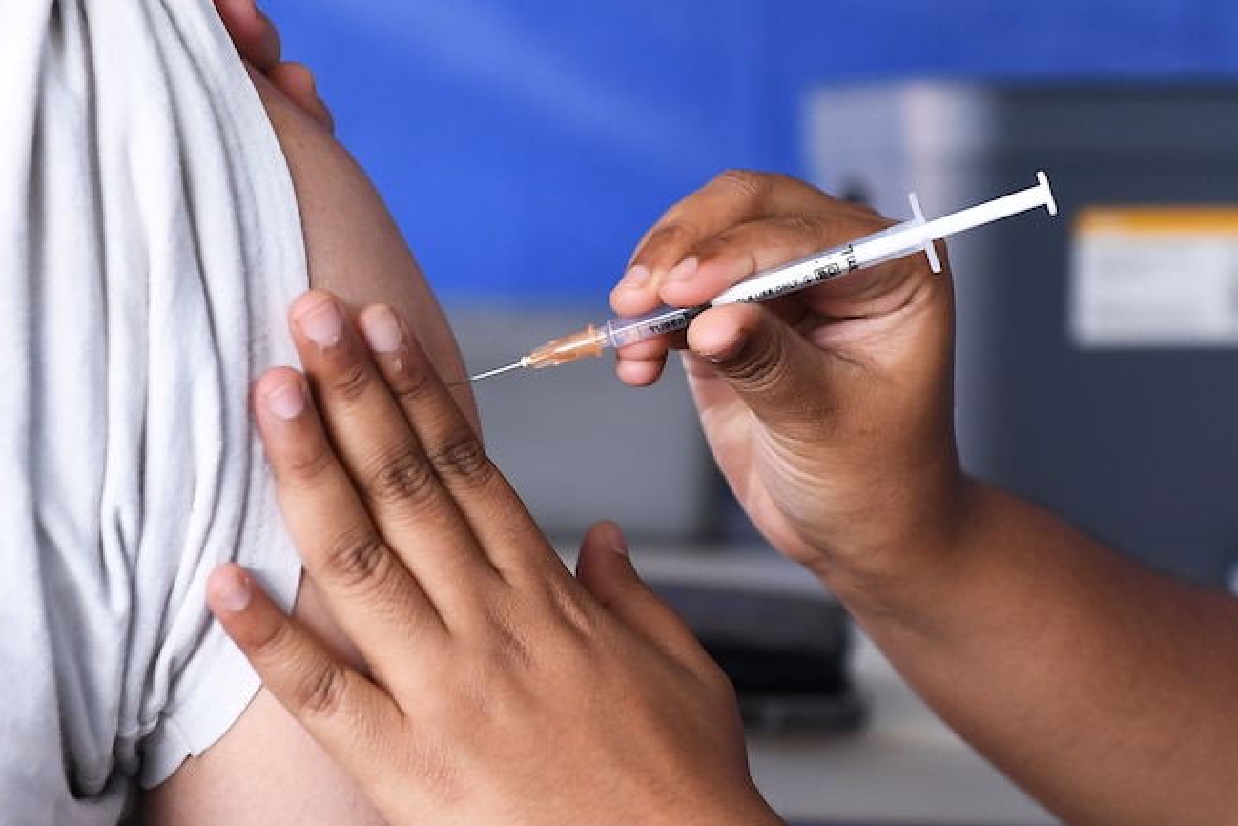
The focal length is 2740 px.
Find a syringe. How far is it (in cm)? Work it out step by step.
Pixel: (788, 279)
Opposite edges: (474, 376), (1046, 193)
Apparent size = sqrt((1046 - 474)^2 + (376 - 193)^2) = 601 px
Physical size ≈ 14.5 cm
Distance from the camera = focal length * physical size / apparent size = 2740 * 14.5 / 601 = 66.1 cm
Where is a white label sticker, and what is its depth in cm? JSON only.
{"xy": [1181, 277], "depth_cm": 110.3}
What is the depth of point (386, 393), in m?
0.596
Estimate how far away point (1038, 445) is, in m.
1.109
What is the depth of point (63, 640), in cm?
57.3
